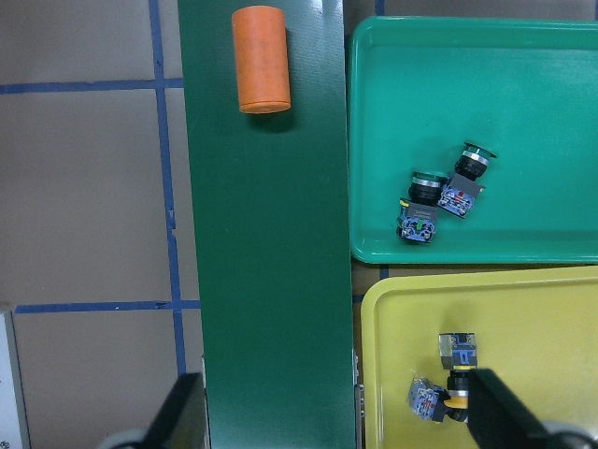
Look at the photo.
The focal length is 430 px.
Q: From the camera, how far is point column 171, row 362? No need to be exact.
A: About 504mm.
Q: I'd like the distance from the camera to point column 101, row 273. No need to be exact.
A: About 492mm.
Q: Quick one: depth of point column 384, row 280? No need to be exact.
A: About 467mm.
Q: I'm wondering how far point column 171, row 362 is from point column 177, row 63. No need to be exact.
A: About 335mm.
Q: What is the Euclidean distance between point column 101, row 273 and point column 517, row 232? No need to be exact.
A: About 471mm.
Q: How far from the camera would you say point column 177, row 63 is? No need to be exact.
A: About 464mm.
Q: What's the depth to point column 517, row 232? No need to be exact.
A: About 489mm.
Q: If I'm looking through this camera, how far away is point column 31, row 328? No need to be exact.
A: About 501mm.
